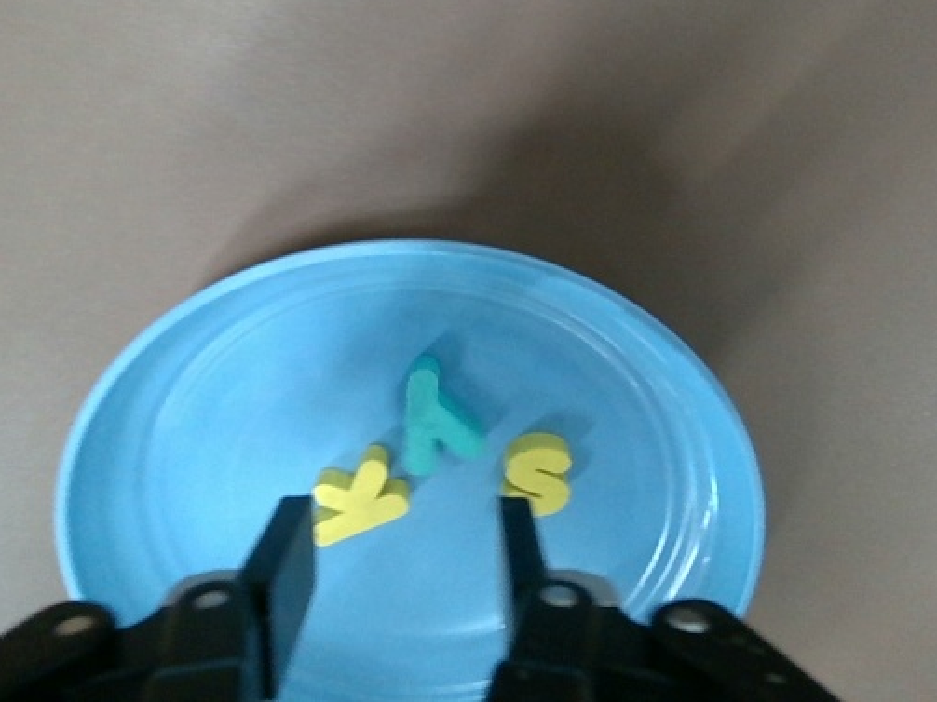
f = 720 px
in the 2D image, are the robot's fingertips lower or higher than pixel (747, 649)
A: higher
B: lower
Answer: A
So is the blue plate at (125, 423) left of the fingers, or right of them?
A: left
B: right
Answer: A
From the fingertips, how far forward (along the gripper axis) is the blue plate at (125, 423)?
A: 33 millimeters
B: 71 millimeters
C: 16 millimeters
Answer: A
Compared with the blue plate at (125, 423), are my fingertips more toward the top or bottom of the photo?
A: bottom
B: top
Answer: A
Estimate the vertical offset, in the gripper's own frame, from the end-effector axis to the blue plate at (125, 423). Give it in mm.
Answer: 16 millimeters up
